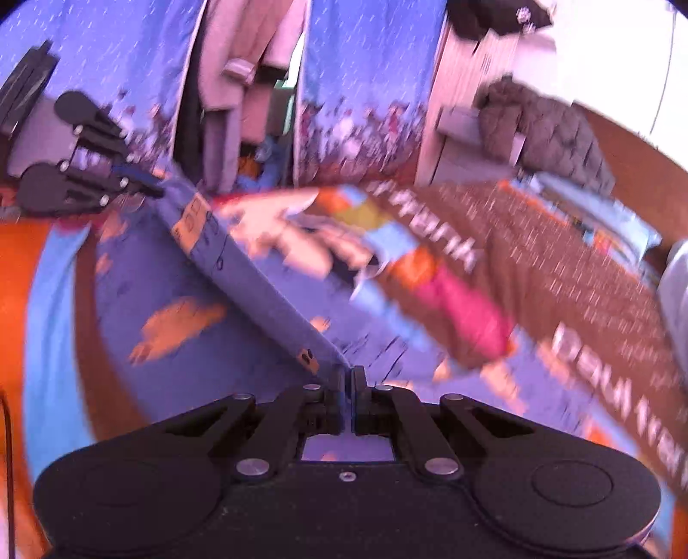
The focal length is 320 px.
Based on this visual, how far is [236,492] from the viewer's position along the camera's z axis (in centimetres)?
4.7

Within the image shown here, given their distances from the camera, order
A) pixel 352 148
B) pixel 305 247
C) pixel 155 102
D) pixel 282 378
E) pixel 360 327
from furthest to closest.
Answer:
pixel 352 148, pixel 155 102, pixel 305 247, pixel 360 327, pixel 282 378

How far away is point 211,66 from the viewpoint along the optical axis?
606 millimetres

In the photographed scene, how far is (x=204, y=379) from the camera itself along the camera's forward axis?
0.223 m

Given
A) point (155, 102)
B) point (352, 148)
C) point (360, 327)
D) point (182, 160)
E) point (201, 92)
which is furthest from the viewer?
point (352, 148)

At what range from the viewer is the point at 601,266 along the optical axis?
0.731 metres

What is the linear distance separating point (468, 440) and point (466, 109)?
1.554m

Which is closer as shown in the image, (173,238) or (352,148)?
(173,238)

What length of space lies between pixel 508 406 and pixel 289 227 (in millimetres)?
338

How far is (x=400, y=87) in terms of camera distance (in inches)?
37.06

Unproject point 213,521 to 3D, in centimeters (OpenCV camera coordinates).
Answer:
(-2.2, 3.6, 3.9)

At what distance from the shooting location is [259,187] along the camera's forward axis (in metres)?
1.065

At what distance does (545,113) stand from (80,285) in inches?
63.09

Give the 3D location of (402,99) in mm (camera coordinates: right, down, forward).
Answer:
(189, -695, 973)

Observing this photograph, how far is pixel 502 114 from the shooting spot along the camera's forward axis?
1.072 m

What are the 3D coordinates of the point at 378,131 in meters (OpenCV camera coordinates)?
(0.101, -0.569, 1.001)

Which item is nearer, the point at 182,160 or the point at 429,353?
the point at 429,353

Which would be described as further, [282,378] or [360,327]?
[360,327]

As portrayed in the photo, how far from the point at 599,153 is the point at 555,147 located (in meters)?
0.392

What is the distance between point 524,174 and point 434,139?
0.454m

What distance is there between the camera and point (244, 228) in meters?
0.376

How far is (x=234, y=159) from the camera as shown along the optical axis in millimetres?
877

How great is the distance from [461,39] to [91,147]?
4.935ft
